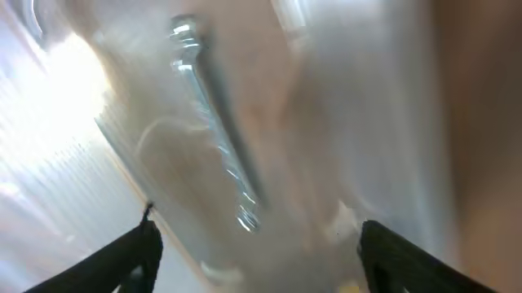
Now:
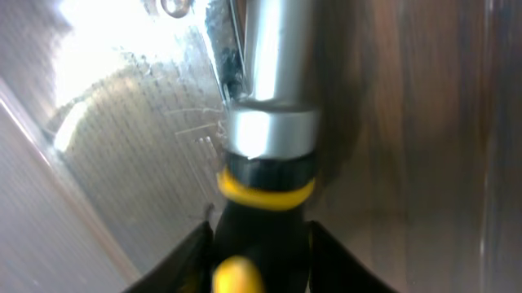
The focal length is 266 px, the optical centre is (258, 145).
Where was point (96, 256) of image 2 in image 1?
[132, 208]
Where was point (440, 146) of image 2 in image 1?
[291, 101]
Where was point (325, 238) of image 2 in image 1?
on the gripper
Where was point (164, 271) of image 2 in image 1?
on the gripper
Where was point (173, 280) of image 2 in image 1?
on the gripper
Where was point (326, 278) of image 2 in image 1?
on the gripper
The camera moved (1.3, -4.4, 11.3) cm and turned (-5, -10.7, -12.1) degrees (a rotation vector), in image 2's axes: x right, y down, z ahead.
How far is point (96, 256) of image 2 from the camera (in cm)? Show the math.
In image 1: (132, 208)
Lens distortion: small
With the camera's turn undone = (132, 208) rotated by (5, 10.7, 12.1) degrees = (182, 160)
Disparity in y = 160 - 256 = -96 px
Pixels from centre = 160 - 145 = 15 px
Depth = (focal length × move down - pixels from centre × move ahead) / disparity = (266 × (-4.4) - 15 × 11.3) / (-96) = (-1170.4 - 169.5) / (-96) = -1339.9 / (-96) = 14.0 cm
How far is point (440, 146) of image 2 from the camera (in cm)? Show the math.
In image 1: (291, 101)
Lens distortion: small
With the camera's turn undone = (291, 101) rotated by (5, 10.7, 12.1) degrees = (356, 88)
Disparity in x = 356 - 440 = -84 px
Pixels from centre = 356 - 258 = 98 px
Depth = (focal length × move right - pixels from centre × move ahead) / disparity = (266 × 1.3 - 98 × 11.3) / (-84) = (345.8 - 1107.4) / (-84) = -761.6 / (-84) = 9.1 cm
